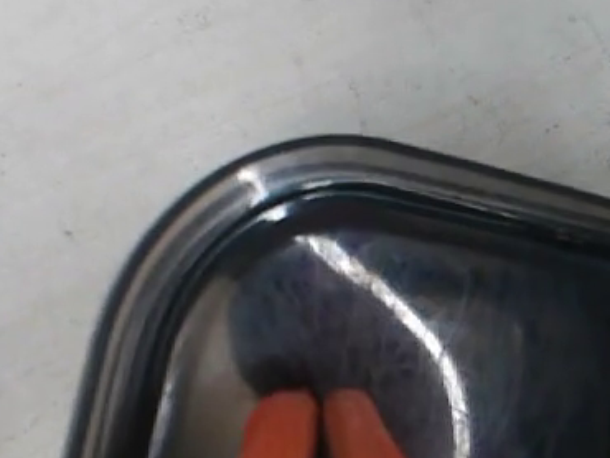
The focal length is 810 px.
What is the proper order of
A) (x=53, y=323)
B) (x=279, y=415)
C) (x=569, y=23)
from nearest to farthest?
(x=279, y=415) < (x=53, y=323) < (x=569, y=23)

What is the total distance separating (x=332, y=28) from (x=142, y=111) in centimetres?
4.7

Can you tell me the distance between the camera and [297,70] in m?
0.176

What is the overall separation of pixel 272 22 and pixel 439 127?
0.046 metres

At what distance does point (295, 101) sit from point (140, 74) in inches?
1.33

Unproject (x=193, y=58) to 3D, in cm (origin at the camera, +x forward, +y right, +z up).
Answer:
(16.7, -2.3, 3.5)

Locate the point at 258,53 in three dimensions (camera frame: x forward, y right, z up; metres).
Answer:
(0.173, -0.010, 0.037)

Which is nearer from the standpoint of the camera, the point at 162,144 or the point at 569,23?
the point at 162,144

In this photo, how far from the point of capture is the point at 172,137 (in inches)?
6.49

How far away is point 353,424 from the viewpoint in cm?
10.2

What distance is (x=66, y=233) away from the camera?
0.157 meters

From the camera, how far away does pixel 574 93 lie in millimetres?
205

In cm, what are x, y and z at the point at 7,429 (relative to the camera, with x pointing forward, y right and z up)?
(15.2, -5.5, -3.7)

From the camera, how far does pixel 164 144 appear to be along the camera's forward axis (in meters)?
0.164

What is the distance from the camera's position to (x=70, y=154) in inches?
6.18

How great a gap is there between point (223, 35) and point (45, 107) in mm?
39

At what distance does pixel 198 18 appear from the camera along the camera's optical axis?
0.168 meters

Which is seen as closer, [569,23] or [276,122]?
[276,122]

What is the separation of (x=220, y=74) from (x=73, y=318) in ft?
0.189

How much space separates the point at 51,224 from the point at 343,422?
0.079 meters

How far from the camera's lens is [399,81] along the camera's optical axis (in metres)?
0.186

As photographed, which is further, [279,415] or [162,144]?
[162,144]

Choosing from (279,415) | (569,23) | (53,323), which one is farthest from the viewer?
(569,23)
